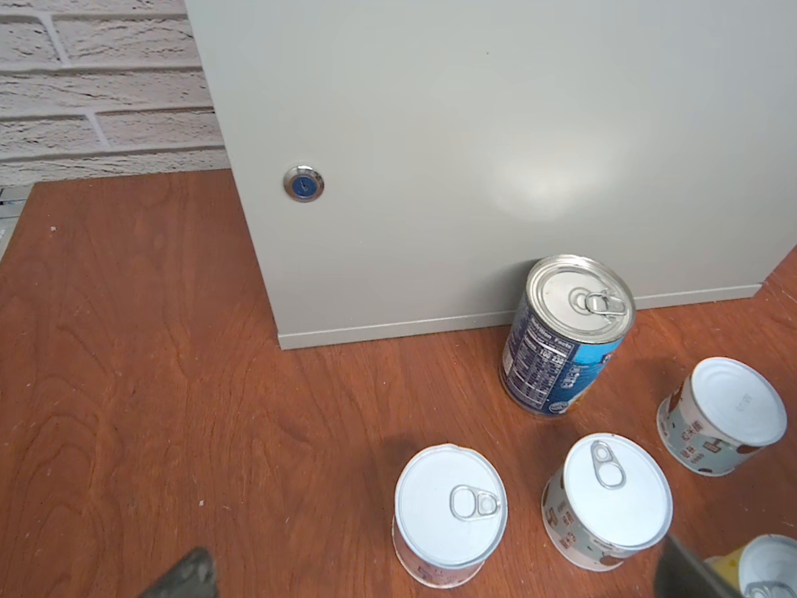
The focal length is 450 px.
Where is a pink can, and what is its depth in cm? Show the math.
Position in the image: (450, 515)
Edge pixels: (394, 515), (507, 515)
Size in pixels = 507 - 394 = 113 px
Actual size ≈ 7.4 cm
Distance = focal length × actual size / size in pixels = 450 × 7.4 / 113 = 29.5 cm
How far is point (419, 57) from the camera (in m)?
0.254
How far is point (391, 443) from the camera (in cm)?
38.0
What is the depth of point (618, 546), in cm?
29.0
